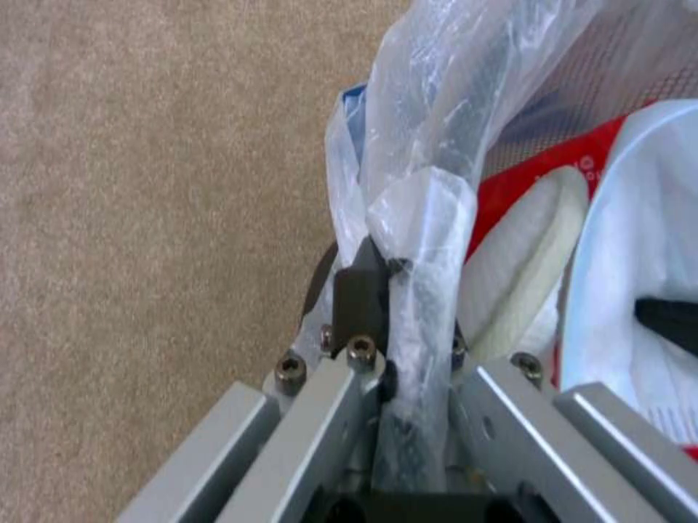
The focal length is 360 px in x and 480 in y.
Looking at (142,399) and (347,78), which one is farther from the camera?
(347,78)

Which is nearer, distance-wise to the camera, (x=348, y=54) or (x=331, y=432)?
(x=331, y=432)

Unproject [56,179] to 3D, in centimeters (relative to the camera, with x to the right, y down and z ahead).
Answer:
(-33.3, -7.3, 40.0)

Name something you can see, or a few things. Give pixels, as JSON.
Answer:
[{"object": "white slipper", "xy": [520, 253]}, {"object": "bunched clear liner", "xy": [428, 211]}]

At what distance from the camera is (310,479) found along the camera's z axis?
0.226ft

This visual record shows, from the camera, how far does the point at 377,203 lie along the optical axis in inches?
5.41

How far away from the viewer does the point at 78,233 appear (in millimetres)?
394

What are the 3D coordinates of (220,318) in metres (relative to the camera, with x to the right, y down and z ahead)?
(-0.147, 0.048, 0.408)

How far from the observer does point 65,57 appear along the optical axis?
1.384 feet

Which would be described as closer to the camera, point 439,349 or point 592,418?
point 592,418

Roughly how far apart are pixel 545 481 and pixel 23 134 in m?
0.549

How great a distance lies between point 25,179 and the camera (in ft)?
1.290

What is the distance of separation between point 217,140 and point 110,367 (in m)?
0.230

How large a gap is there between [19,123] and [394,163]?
48.6 cm

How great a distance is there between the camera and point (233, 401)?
0.082 m

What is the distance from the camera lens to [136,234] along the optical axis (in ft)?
1.336

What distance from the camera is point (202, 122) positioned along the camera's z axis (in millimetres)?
444

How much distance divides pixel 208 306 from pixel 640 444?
1.322ft
